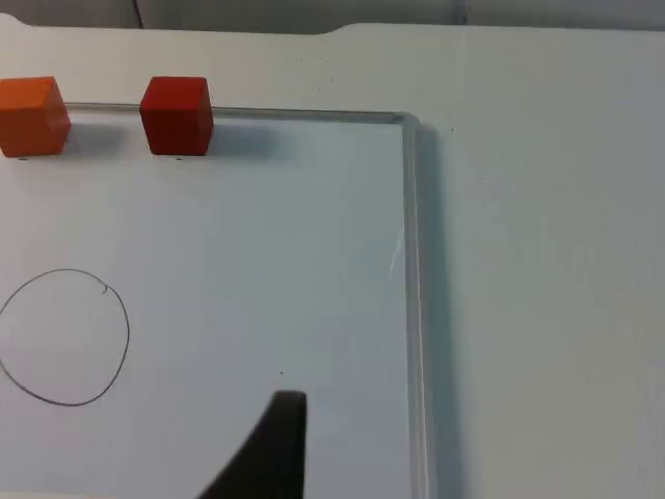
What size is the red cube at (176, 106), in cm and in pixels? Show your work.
Actual span ≈ 6.6 cm
Edges: (176, 77), (176, 154)
Apparent span = 154 - 77 = 77 px
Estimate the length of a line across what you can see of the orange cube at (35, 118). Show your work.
Actual span ≈ 6.6 cm
Edges: (35, 78), (35, 155)
Apparent span = 155 - 78 = 77 px
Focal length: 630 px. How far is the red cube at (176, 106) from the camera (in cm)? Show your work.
Depth = focal length * actual span / apparent span = 630 * 6.6 / 77 = 54.0 cm
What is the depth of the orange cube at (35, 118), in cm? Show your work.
Depth = focal length * actual span / apparent span = 630 * 6.6 / 77 = 54.0 cm
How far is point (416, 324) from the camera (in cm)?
45.0
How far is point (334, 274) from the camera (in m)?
0.480
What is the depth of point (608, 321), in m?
0.452
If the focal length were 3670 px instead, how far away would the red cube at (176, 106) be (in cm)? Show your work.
Depth = focal length * actual span / apparent span = 3670 * 6.6 / 77 = 314.6 cm
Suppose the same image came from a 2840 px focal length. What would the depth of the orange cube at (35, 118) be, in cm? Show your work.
Depth = focal length * actual span / apparent span = 2840 * 6.6 / 77 = 243.4 cm
